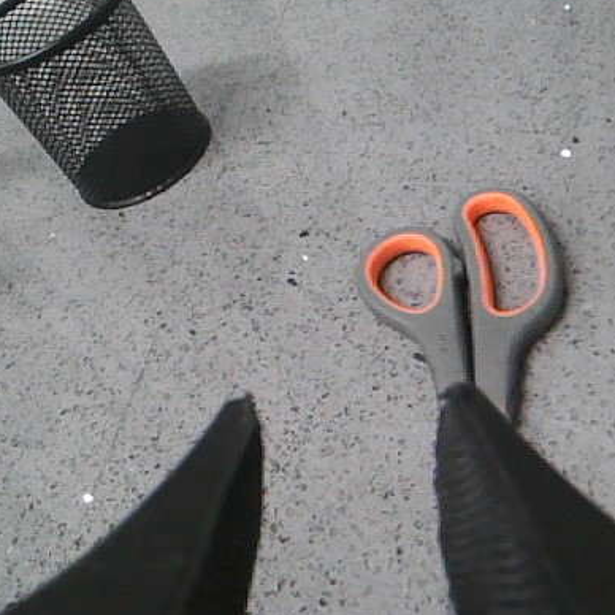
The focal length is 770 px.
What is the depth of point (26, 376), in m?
0.351
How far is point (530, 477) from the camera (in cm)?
8.6
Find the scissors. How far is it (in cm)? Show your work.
Location: (482, 351)
Endpoints: (422, 349), (555, 244)
Apparent size = √((555 - 422)² + (349 - 244)²) = 169 px
Physical size ≈ 6.3 cm
Depth = focal length × physical size / apparent size = 770 × 6.3 / 169 = 28.7 cm
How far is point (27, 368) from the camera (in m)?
0.354
